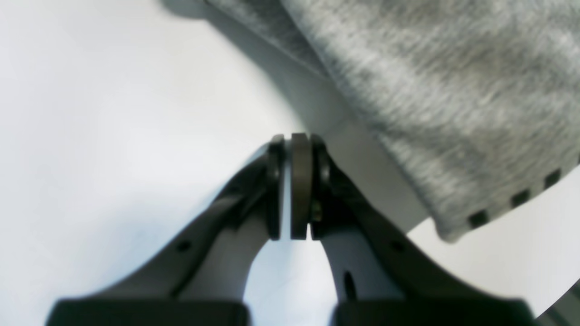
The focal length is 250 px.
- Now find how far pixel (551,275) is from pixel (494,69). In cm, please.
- About 17.9 centimetres, straight-line.
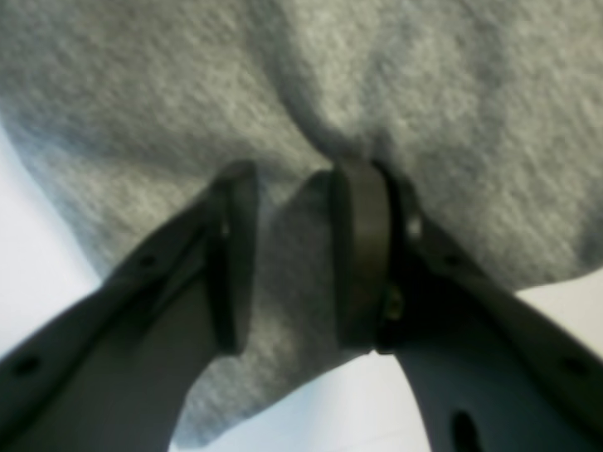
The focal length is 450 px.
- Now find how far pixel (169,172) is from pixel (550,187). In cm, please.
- About 9.8 centimetres, straight-line.
